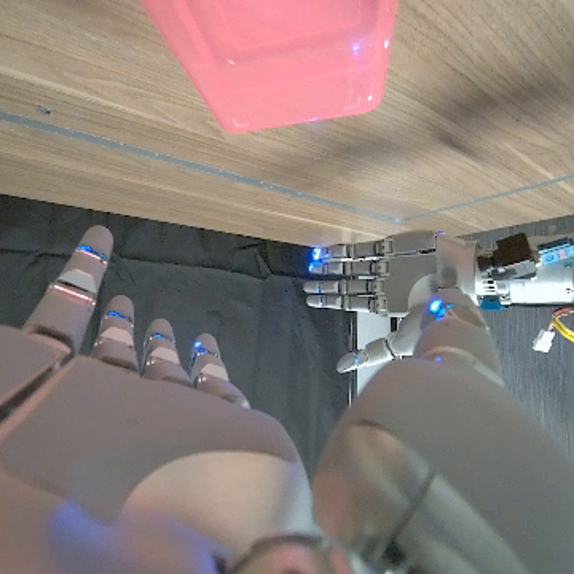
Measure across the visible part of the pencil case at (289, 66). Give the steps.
Actual span ≈ 12.3 cm
Opposite edges: (182, 66), (386, 66)
Apparent span = 386 - 182 = 204 px
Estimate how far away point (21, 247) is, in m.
0.648
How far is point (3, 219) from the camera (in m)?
0.631
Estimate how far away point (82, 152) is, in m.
0.423
